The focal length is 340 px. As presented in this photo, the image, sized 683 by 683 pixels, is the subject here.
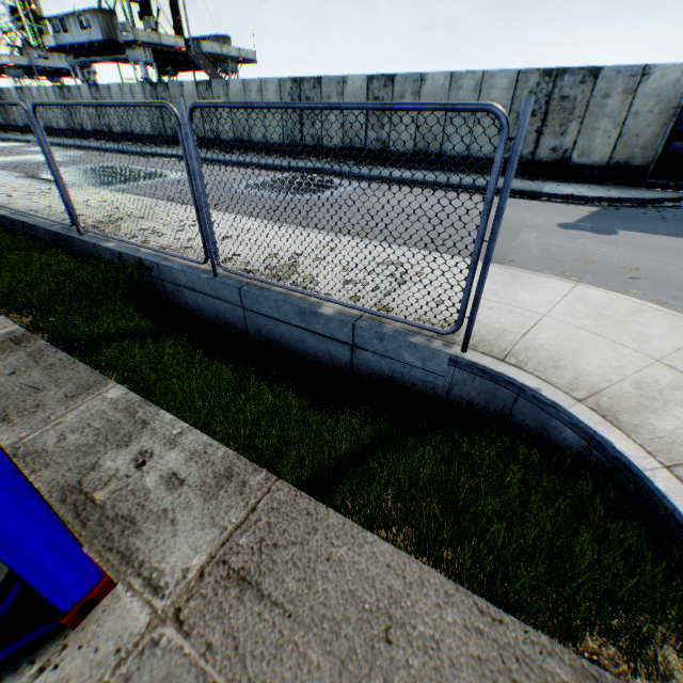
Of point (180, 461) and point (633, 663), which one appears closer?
point (633, 663)

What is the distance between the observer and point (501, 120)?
8.33ft

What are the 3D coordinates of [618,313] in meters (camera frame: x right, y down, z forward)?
(3.57, -0.36, 4.41)

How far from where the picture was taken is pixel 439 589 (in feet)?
6.01

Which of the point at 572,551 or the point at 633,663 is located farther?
the point at 572,551

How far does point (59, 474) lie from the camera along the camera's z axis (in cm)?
238

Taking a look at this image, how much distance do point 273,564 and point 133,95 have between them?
29.8 meters

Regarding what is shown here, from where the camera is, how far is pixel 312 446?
10.2 feet

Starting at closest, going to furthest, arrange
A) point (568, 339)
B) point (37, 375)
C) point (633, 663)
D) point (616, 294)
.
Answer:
1. point (633, 663)
2. point (37, 375)
3. point (568, 339)
4. point (616, 294)

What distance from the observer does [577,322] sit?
165 inches

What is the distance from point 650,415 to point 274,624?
3293 millimetres

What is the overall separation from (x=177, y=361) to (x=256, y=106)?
314 centimetres

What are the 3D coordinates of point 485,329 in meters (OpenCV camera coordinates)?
(1.70, -0.15, 4.04)

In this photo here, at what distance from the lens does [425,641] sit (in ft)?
5.41

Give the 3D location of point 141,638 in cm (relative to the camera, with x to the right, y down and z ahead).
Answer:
(-96, 143, 165)

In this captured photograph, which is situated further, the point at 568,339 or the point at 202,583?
the point at 568,339

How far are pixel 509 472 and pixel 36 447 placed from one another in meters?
3.64

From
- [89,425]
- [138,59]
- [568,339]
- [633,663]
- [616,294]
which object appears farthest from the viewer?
[138,59]

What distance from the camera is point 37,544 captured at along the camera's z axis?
141 cm

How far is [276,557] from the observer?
1952 mm

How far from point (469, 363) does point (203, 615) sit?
296cm

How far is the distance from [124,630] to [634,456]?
3.42 m

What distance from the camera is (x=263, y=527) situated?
209 cm
